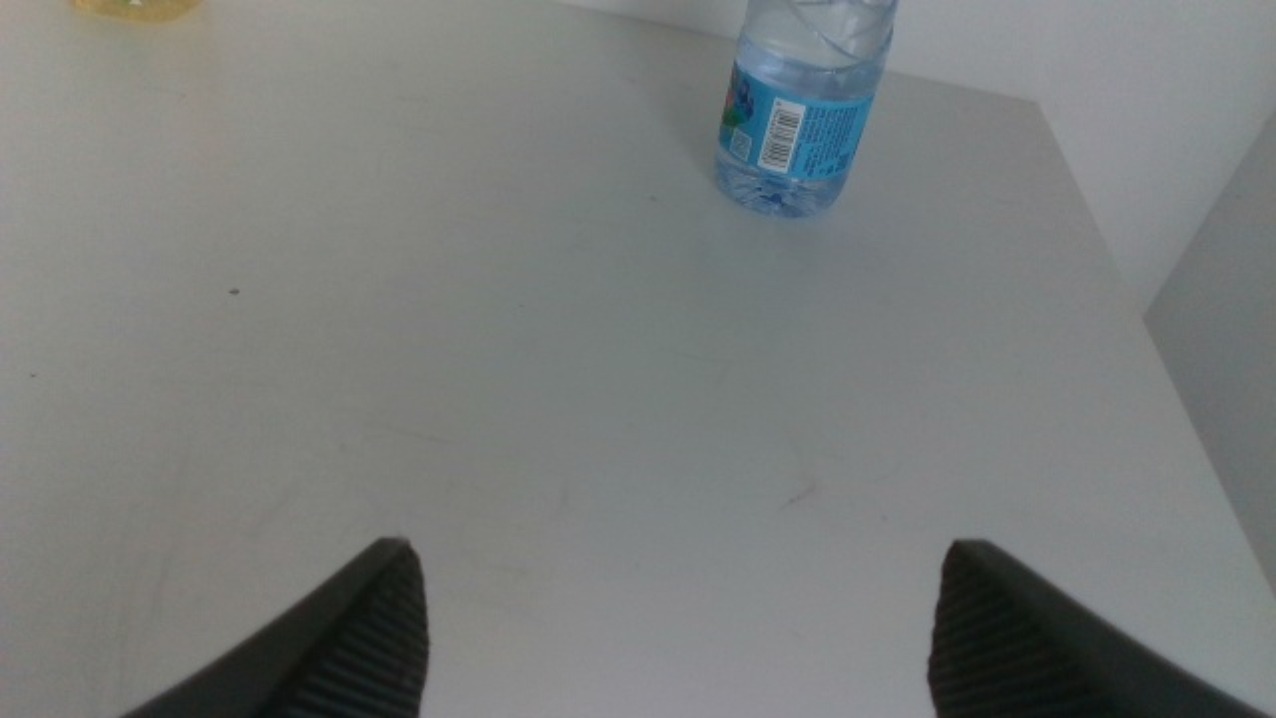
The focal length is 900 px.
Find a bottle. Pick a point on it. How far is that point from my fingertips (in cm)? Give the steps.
Where the fingertips would meet: pixel (687, 597), depth ~ 11.9 cm
Bottle: pixel (812, 48), depth ~ 37.7 cm
Ahead = object depth - fingertip depth = 37.7 - 11.9 = 25.8 cm
Right of the fingertips ~ 6.6 cm
Down from the fingertips ~ -16.0 cm
Distance = sqrt(ahead**2 + right**2 + down**2) = sqrt(25.8**2 + 6.6**2 + (-16.0)**2) = 31.1 cm
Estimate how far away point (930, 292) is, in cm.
40.3
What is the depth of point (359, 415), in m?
0.294
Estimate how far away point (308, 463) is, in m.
0.277
